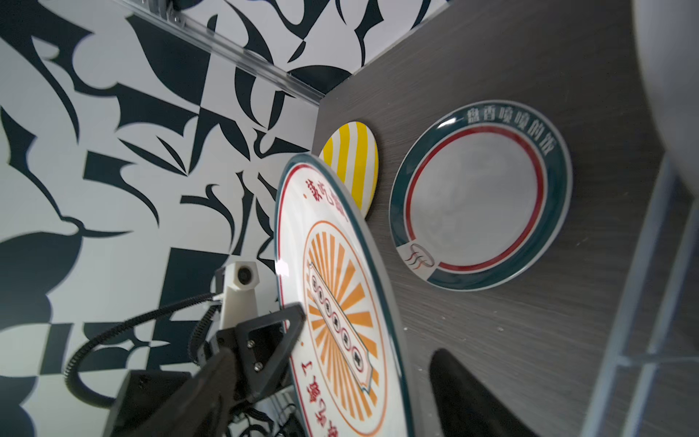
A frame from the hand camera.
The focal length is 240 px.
Input: Needed: the hand-frame displacement taking the fingertips to the small plate located at column 484, row 181.
A. right 0.161 m, up 0.002 m, forward 0.206 m B. left 0.161 m, up 0.002 m, forward 0.206 m
Output: A. right 0.161 m, up 0.002 m, forward 0.206 m
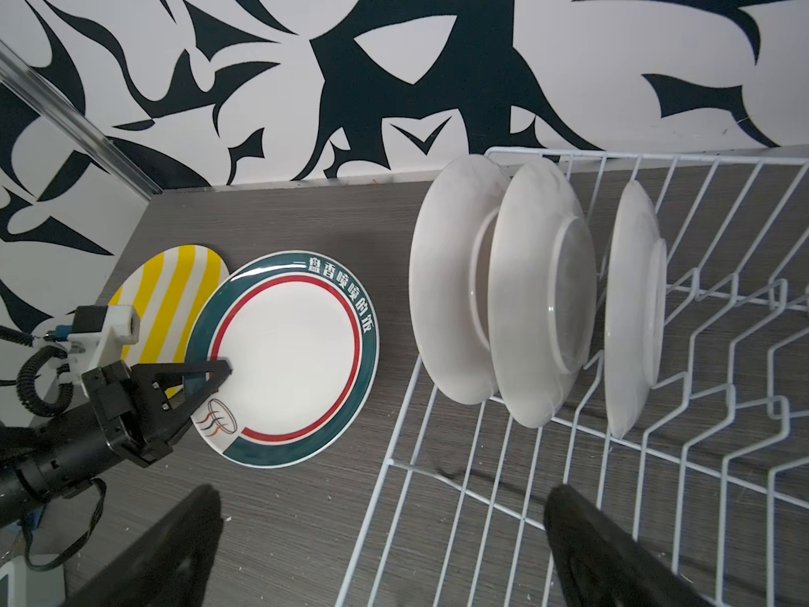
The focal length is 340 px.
Input: Needed: the hand-frame displacement taking the fingertips to the white-backed plate located at column 459, row 209.
A. right 0.044 m, up 0.037 m, forward 0.187 m B. left 0.044 m, up 0.037 m, forward 0.187 m C. left 0.044 m, down 0.037 m, forward 0.187 m D. right 0.044 m, down 0.037 m, forward 0.187 m
Output: A. right 0.044 m, up 0.037 m, forward 0.187 m
